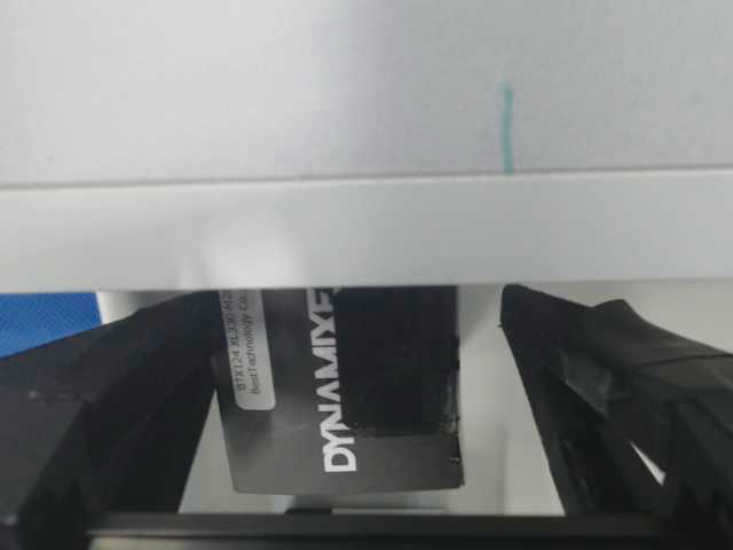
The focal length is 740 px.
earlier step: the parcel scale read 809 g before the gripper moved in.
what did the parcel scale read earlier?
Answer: it read 809 g.
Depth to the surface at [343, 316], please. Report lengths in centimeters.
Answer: 13.3
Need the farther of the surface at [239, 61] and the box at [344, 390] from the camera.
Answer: box at [344, 390]
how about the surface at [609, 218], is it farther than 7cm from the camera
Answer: Yes.
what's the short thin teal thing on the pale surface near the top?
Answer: a teal line or mark
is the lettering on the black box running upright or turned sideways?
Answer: the lettering is turned sideways.
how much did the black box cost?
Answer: i can't tell the price from the photo.
